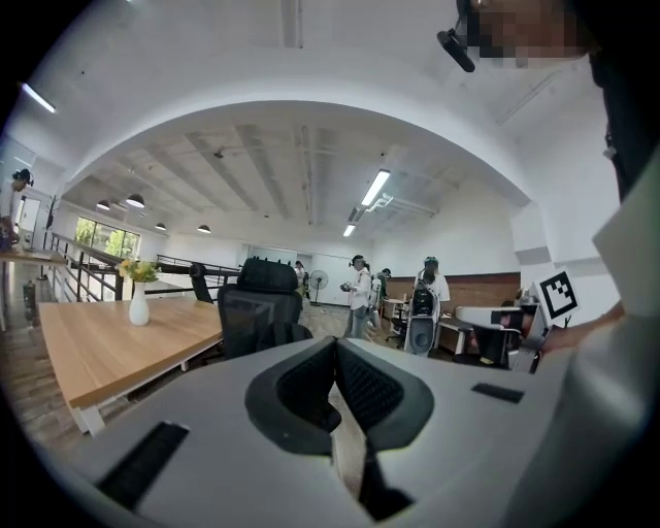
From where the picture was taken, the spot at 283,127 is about 7 ft away.
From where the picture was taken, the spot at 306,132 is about 7 ft away.
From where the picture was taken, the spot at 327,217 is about 19 ft away.
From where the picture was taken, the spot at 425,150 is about 3 ft away.
